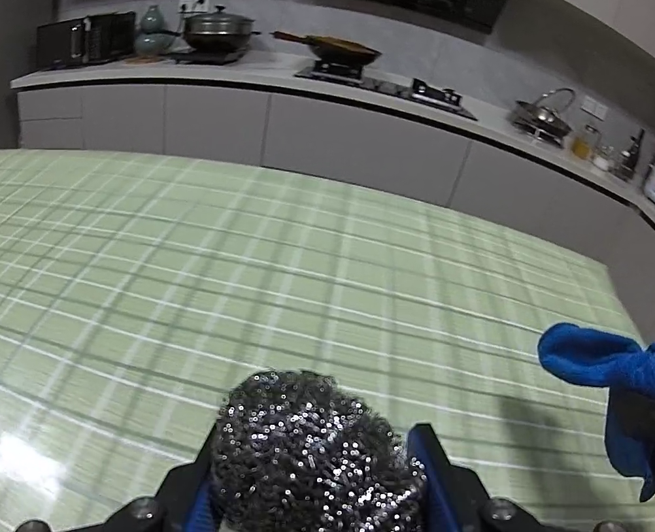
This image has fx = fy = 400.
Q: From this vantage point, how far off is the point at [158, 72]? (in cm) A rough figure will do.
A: The camera is 136cm from the point at [158, 72].
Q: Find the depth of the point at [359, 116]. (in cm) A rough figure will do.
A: I'd estimate 140cm.
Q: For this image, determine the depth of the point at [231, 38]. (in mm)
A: 1499mm or so.
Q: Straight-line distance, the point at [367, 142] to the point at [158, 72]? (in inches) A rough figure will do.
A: Somewhere around 34in.
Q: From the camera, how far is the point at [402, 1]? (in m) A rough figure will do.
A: 1.53m or so.
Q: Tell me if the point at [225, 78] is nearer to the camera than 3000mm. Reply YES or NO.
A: YES.
